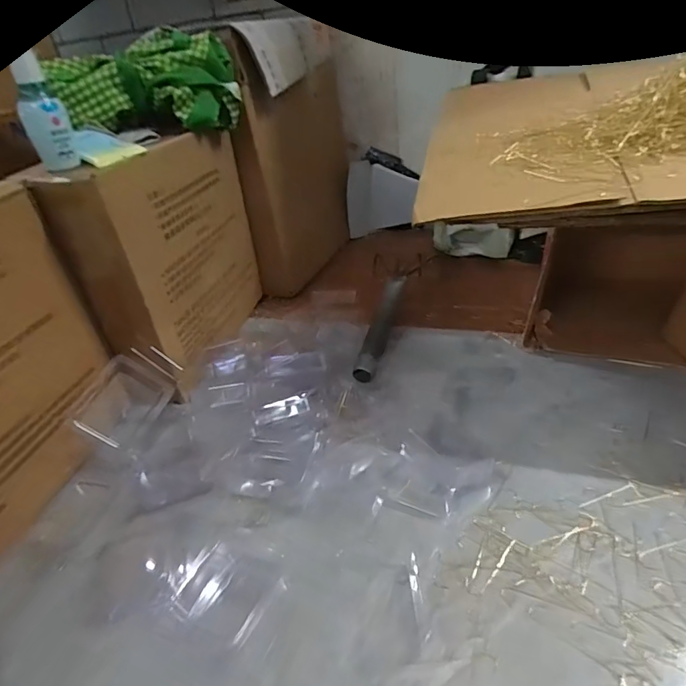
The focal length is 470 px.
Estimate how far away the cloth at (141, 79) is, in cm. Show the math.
Edges: (45, 81), (238, 83)
True span ≈ 22.8 cm
Apparent span = √((238 − 45)² + (83 − 81)²) = 193 px
Distance from the camera = focal length × true span / apparent span = 470 × 22.8 / 193 = 55.5 cm
